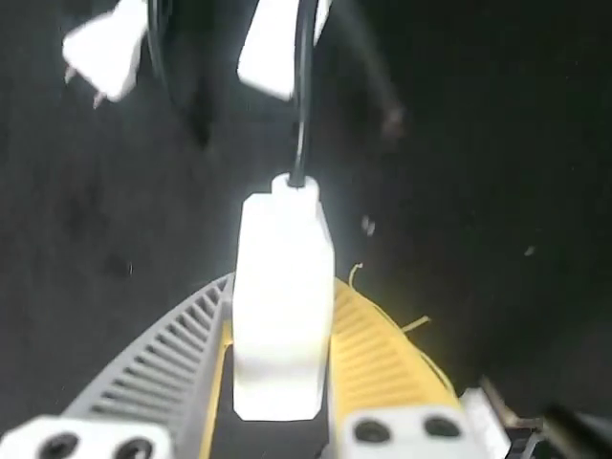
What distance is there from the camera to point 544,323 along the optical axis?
24.4cm

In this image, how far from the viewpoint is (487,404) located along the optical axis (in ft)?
0.900

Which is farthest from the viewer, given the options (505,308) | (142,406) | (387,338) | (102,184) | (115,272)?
(505,308)

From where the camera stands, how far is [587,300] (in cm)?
23.8

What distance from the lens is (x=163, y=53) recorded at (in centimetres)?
16.6

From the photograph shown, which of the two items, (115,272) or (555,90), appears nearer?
(555,90)

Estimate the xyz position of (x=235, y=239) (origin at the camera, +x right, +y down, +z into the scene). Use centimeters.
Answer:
(-2.8, 0.8, 20.7)

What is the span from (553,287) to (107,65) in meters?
0.238

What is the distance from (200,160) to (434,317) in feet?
0.492

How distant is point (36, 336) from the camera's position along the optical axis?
232 mm

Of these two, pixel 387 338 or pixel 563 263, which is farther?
pixel 563 263

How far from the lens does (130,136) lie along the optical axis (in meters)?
0.181

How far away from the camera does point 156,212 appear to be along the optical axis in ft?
0.651

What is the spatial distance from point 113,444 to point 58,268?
16.8 cm

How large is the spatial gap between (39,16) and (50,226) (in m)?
0.089

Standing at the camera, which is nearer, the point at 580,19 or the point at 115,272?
the point at 580,19

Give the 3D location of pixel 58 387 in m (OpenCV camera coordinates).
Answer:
(-0.135, 0.094, 0.251)

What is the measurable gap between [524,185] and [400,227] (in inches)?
2.32

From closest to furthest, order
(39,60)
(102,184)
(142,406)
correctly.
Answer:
(142,406)
(39,60)
(102,184)

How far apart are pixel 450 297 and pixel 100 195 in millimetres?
181

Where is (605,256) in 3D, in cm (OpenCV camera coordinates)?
(16.0, 1.7, 22.4)

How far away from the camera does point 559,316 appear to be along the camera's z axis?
0.796ft

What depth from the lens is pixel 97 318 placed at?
228 mm
